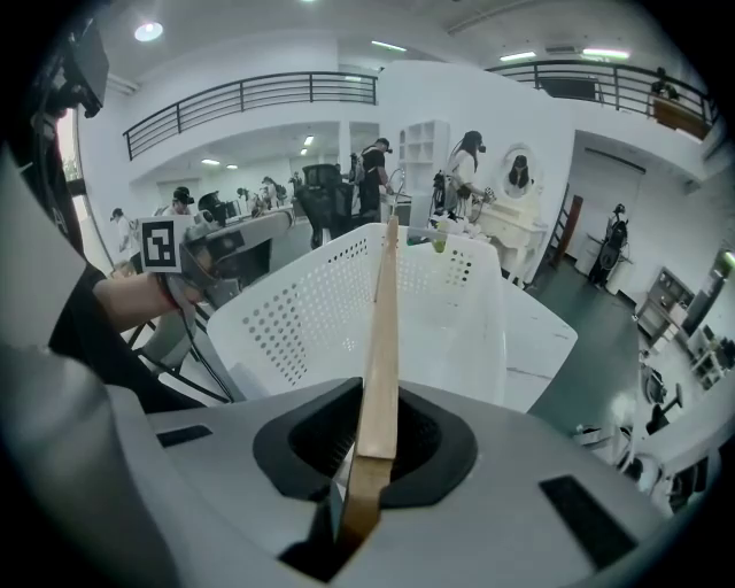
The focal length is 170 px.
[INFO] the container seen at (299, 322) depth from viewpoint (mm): 263
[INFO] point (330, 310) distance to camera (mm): 321
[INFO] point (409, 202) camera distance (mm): 2332
